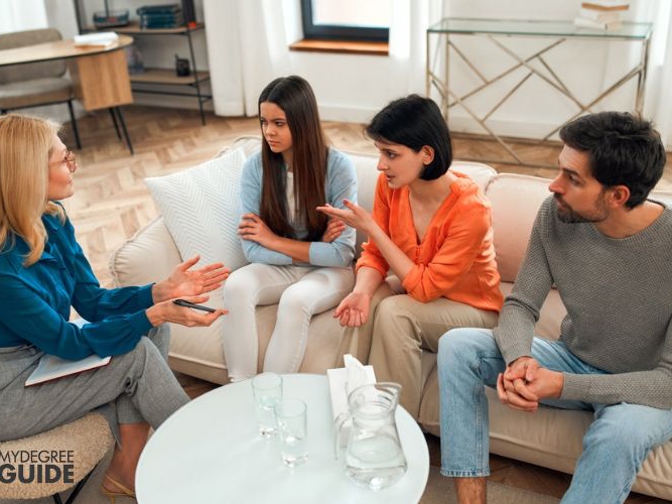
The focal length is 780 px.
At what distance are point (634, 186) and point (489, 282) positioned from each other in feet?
1.81

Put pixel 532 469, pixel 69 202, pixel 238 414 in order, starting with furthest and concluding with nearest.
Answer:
pixel 69 202 → pixel 532 469 → pixel 238 414

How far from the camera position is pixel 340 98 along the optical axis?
5.15 meters

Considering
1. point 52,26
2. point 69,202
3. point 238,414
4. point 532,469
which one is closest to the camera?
point 238,414

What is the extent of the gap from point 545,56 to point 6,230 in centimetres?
345

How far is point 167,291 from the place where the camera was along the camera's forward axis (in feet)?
6.85

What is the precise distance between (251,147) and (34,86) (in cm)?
233

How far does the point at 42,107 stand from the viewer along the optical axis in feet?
17.6

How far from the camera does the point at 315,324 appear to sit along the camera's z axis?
91.1 inches

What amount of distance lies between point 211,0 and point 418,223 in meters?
3.37

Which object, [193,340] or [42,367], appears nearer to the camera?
[42,367]

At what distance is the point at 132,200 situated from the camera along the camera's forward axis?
13.6 feet

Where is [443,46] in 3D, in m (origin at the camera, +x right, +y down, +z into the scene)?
(0.63, -1.20, 4.59)

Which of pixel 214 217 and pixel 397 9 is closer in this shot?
pixel 214 217

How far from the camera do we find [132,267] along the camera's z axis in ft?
7.78

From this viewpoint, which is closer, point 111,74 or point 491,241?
point 491,241

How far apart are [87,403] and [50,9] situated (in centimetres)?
415

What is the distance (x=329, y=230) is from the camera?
7.82 feet

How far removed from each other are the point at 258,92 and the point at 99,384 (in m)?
3.62

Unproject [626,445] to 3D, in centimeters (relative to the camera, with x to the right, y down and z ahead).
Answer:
(61, 41, 166)

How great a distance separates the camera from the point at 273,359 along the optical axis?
2.22 metres

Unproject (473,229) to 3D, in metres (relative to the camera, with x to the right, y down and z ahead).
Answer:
(0.36, -0.06, 2.07)

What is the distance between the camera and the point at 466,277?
7.13 feet
